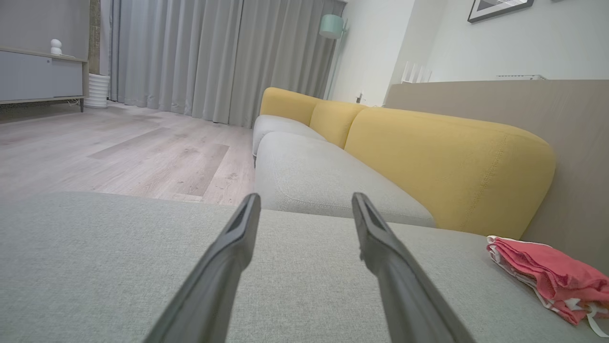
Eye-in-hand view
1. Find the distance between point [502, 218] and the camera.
28.7in
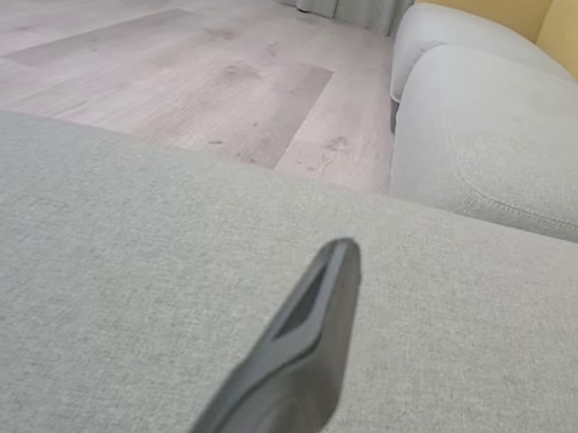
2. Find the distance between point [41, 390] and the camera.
9.6in
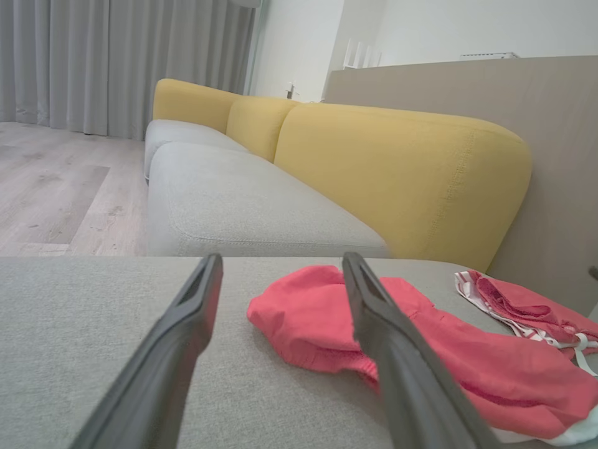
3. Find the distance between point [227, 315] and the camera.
11.0in
